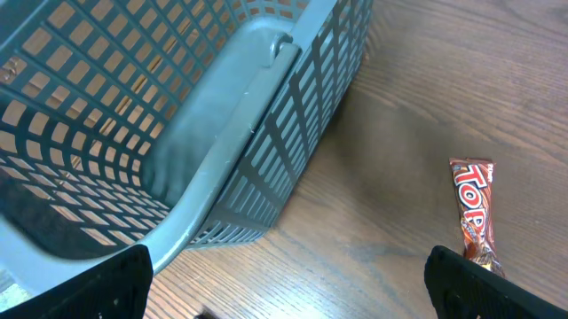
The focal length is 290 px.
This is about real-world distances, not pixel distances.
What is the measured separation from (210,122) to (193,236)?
34.1 cm

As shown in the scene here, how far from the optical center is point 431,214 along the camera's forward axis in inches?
14.44

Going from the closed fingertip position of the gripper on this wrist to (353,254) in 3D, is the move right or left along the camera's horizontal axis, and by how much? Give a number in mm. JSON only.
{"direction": "right", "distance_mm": 87}

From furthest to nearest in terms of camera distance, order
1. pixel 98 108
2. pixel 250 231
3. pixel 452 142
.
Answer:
pixel 452 142 → pixel 98 108 → pixel 250 231

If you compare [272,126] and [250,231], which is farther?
[250,231]

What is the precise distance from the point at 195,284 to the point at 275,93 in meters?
0.34

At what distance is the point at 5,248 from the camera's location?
14.5 cm

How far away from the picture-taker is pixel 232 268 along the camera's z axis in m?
0.39

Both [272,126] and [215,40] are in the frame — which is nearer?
[272,126]

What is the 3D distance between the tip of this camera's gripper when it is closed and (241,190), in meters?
0.12

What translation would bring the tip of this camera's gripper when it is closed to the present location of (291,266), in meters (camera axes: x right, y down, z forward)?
(0.007, 0.106, 0.283)

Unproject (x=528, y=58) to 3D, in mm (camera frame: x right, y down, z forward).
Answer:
(353, -149, 417)

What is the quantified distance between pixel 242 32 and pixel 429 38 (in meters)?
0.31

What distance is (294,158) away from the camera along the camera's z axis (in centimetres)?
31.0

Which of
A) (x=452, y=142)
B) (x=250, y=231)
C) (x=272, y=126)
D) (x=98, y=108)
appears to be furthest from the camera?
(x=452, y=142)

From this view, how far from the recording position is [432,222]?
36.3 cm

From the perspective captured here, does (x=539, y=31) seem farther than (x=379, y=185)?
Yes

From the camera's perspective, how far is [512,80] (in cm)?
40.9

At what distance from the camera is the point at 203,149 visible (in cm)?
43.9

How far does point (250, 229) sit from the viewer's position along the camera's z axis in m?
0.29

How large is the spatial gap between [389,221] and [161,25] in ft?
1.31

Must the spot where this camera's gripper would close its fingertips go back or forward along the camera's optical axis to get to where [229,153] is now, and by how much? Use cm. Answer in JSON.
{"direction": "forward", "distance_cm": 4.8}

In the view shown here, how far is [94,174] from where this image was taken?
363mm

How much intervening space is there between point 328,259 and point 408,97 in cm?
26.3

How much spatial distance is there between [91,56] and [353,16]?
0.977 feet

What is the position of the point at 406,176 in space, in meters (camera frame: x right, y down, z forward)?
(0.162, 0.023, 0.390)

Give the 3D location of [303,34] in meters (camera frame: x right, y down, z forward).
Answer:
(0.010, -0.075, 0.172)
